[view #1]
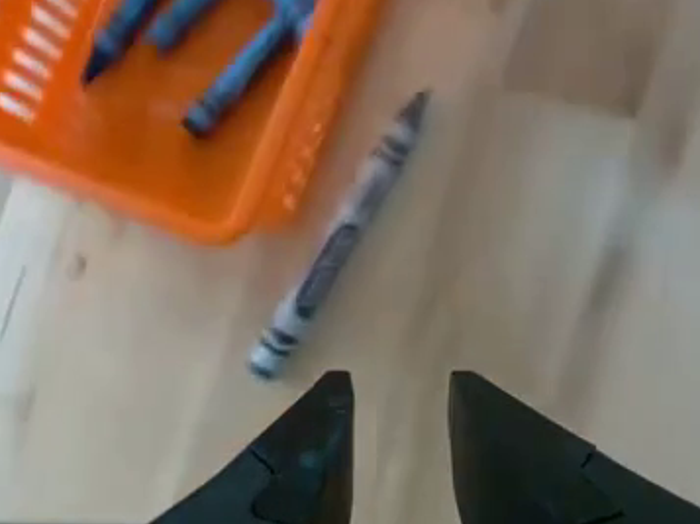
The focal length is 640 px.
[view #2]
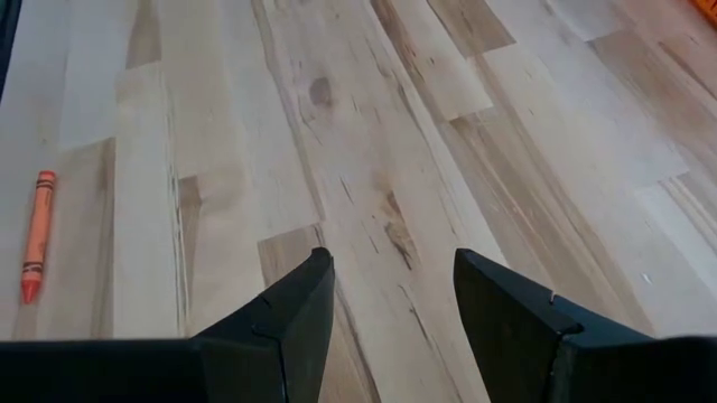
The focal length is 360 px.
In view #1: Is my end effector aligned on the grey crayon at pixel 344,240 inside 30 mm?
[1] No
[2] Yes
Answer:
[2] Yes
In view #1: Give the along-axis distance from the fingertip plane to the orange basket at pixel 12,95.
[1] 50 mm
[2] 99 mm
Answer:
[2] 99 mm
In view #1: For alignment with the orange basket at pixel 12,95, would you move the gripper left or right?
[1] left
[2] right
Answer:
[1] left
